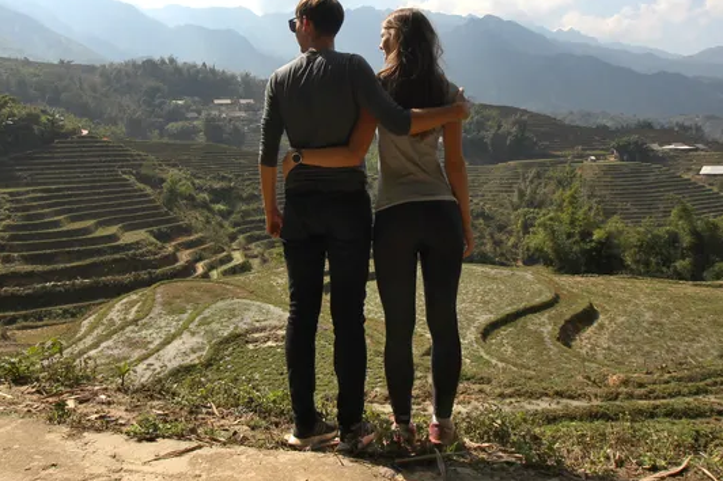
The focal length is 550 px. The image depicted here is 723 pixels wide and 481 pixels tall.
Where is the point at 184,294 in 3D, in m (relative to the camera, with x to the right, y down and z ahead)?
(-6.34, 1.87, 19.76)

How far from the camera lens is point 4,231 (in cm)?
3336

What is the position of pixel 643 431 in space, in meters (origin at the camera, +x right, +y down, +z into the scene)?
(2.17, 1.46, 4.40)

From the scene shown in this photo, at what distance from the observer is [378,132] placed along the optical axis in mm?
2976

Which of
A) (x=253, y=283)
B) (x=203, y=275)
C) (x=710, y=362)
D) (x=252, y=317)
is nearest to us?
(x=710, y=362)

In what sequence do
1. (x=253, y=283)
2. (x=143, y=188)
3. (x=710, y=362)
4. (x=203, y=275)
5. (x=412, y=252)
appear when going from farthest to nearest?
(x=143, y=188), (x=203, y=275), (x=253, y=283), (x=710, y=362), (x=412, y=252)

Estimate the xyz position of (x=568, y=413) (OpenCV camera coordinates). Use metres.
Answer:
(3.36, 2.78, 9.24)

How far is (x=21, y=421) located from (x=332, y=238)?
7.04 ft

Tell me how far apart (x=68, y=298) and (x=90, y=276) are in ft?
6.93

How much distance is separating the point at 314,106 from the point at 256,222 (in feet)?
153

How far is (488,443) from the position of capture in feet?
10.8

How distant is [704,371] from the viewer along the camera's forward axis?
11355 mm

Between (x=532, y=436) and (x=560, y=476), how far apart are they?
49cm

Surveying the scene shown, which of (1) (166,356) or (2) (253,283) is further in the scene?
(2) (253,283)

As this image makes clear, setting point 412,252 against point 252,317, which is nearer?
point 412,252

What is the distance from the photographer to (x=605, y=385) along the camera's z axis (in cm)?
1069

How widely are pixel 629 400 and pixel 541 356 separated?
11.2 feet

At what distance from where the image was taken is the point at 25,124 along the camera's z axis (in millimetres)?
48243

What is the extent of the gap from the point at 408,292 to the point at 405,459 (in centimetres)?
82

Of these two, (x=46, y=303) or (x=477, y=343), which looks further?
(x=46, y=303)

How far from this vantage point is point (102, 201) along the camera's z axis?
135 feet

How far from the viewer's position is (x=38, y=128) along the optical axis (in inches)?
1930

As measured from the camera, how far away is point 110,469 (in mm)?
2714
